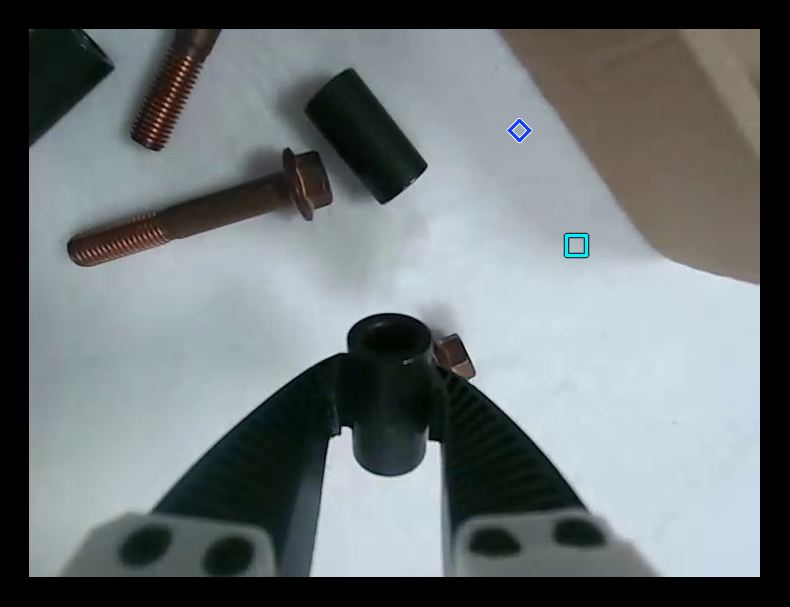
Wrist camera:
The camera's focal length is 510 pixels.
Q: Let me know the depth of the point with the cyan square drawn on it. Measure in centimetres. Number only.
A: 16.3
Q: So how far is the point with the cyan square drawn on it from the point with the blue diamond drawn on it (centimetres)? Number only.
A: 4.0
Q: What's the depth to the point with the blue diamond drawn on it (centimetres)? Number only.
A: 15.3
